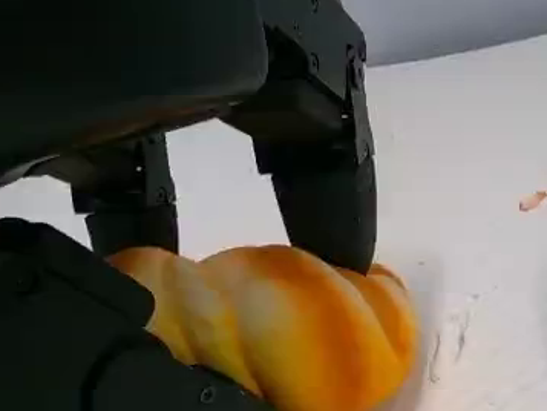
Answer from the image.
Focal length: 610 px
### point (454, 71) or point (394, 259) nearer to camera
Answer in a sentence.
That's point (394, 259).

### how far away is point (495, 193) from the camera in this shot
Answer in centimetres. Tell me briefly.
24.3 centimetres or so.

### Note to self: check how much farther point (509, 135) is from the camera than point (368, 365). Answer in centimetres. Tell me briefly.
14.8 centimetres, approximately.

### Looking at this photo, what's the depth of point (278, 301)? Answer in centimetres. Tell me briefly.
About 13.0 centimetres.

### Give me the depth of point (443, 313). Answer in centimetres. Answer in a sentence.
Its depth is about 18.5 centimetres.

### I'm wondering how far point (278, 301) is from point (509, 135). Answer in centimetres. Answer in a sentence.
I get 19.9 centimetres.

